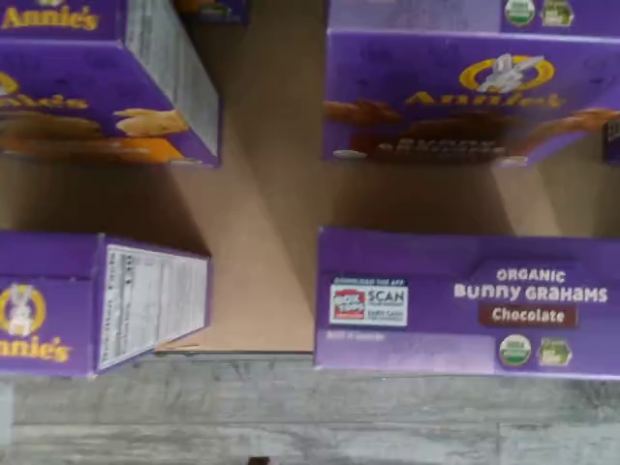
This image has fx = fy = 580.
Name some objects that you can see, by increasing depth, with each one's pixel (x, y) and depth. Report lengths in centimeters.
- purple cracker box: [459, 305], 18.6 cm
- purple cracker box: [72, 305], 18.7 cm
- purple cracker box: [125, 80], 23.4 cm
- purple cracker box: [515, 82], 24.0 cm

